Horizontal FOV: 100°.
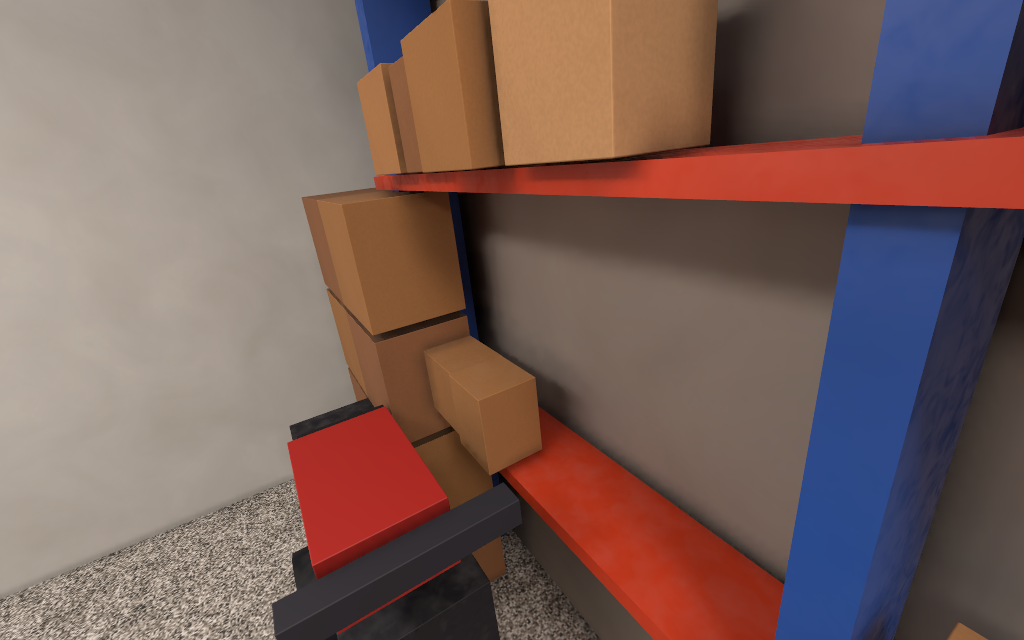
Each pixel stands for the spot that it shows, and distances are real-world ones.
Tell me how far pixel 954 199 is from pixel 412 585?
69.0cm

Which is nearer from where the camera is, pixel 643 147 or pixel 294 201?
pixel 643 147

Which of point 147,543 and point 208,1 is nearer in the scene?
point 208,1

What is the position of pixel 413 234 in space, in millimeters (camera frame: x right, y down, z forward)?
(-242, -210, 1055)

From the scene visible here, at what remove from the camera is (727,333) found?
0.637 m

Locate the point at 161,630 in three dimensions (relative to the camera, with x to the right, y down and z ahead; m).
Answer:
(-1.214, 1.075, 1.485)

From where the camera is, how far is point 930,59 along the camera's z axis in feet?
0.833

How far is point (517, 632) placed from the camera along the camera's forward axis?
4.444 feet

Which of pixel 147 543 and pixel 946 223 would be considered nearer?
pixel 946 223

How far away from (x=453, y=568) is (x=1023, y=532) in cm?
77.9

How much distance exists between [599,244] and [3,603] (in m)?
2.601

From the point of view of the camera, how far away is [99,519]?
177.9 centimetres

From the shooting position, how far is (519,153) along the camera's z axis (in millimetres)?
521

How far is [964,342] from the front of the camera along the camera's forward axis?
33.9cm

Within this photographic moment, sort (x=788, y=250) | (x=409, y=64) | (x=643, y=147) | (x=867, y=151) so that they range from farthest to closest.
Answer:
(x=409, y=64) > (x=788, y=250) > (x=643, y=147) > (x=867, y=151)

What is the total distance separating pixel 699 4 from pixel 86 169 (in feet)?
6.580

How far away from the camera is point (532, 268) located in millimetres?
1046

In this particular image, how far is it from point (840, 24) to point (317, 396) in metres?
2.234

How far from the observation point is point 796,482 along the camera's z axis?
60.8 cm

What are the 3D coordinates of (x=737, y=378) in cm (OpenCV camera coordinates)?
(33.8, 8.8, 64.3)

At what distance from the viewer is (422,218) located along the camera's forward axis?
3.468 feet

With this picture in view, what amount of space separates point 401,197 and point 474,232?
289 mm

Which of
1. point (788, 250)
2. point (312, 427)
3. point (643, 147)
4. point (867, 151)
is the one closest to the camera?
point (867, 151)
